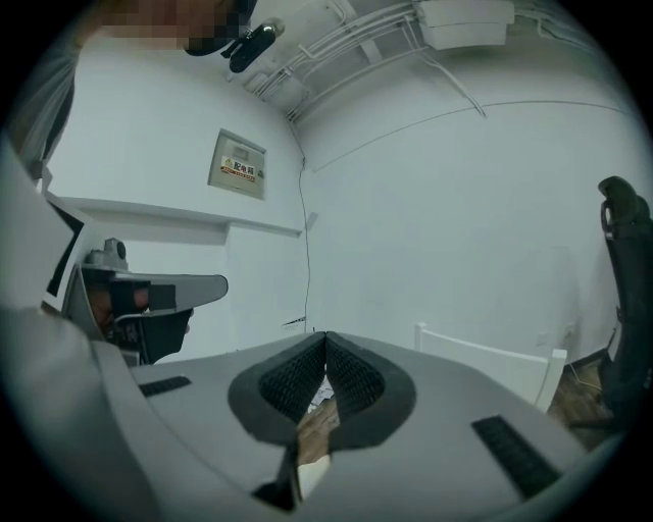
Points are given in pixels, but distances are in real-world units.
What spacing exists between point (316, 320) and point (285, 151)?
1653 mm

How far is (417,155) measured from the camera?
874 millimetres

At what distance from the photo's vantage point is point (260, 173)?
1.105 meters

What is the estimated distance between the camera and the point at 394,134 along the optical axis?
0.952m

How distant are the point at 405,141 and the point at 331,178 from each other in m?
0.696

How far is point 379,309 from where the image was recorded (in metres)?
1.060

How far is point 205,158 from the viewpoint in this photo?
714 mm

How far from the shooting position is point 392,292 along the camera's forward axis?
1009 millimetres

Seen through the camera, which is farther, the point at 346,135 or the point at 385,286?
the point at 346,135

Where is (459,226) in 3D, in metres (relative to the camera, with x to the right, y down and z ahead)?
(0.812, -0.210, 0.758)

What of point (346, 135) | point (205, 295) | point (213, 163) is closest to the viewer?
point (205, 295)

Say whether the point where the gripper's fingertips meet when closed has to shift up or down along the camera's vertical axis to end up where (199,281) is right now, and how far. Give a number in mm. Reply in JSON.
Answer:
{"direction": "up", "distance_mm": 36}

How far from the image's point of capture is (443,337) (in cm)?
27.7

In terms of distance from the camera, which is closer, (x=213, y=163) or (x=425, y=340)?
(x=425, y=340)

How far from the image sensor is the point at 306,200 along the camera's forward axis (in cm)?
139.2

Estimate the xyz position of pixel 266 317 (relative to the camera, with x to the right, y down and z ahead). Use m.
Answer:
(-0.429, 0.405, 1.019)

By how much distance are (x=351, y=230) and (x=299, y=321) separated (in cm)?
83.8

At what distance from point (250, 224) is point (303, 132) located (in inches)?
53.32

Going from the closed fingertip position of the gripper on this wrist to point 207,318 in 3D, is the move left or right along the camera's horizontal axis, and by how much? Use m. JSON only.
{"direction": "left", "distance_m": 0.718}

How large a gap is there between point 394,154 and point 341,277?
1.059 m

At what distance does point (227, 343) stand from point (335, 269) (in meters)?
0.965

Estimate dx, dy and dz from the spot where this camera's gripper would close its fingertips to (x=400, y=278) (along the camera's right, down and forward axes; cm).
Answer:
(50.4, 6.8, 87.1)

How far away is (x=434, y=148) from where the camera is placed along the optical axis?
0.804 meters

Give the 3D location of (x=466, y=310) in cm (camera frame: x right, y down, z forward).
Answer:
(85.5, 30.3, 72.3)

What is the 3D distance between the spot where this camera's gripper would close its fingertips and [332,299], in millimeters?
1218

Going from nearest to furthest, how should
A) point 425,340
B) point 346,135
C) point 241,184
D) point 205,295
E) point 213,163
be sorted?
point 205,295 < point 425,340 < point 213,163 < point 241,184 < point 346,135
